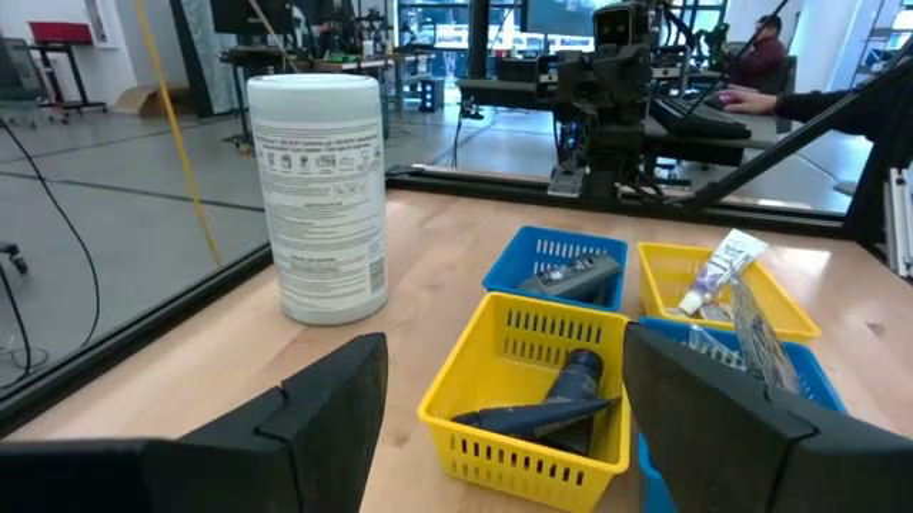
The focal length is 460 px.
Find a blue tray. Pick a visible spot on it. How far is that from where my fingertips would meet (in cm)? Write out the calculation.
Where the fingertips would meet: at (503, 342), depth ≈ 11.0 cm
Blue tray: at (544, 248), depth ≈ 50.8 cm
Forward = object depth - fingertip depth = 50.8 - 11.0 = 39.8 cm
Right of the fingertips ≈ 8.2 cm
Down from the fingertips ≈ -3.3 cm
Total distance = √(forward² + right² + down²) = √(39.8² + 8.2² + (-3.3)²) = 40.8 cm
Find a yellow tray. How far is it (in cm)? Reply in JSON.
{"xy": [524, 332], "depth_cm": 37.4}
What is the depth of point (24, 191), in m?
3.15
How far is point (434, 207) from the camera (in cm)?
74.1
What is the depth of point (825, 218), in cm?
68.2
